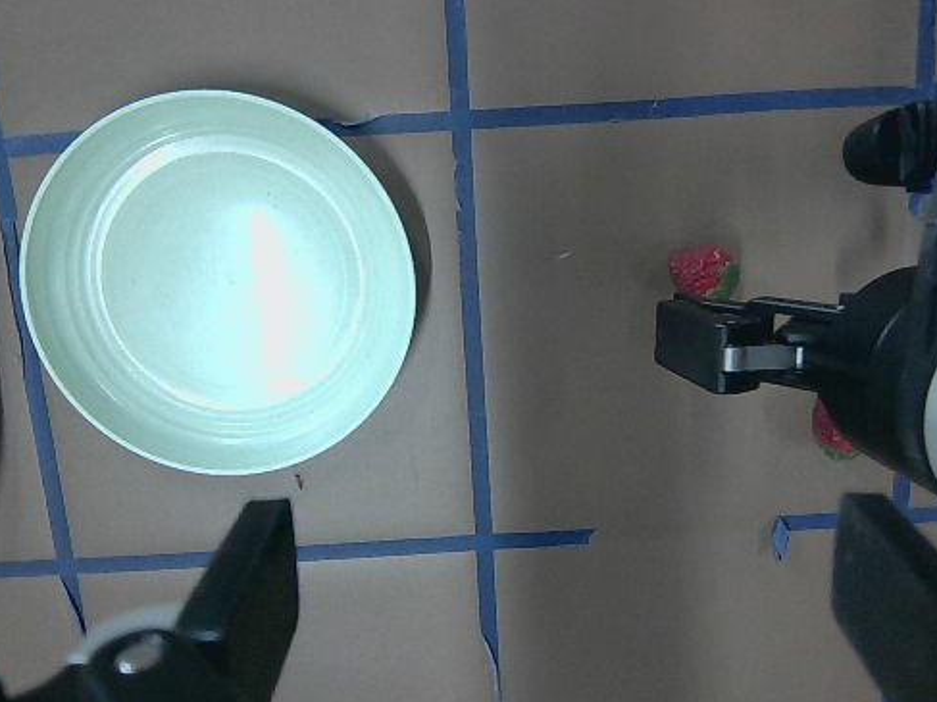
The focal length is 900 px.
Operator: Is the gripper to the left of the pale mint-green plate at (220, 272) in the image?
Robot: Nope
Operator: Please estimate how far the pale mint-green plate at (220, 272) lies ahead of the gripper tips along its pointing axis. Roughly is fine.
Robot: 31 centimeters
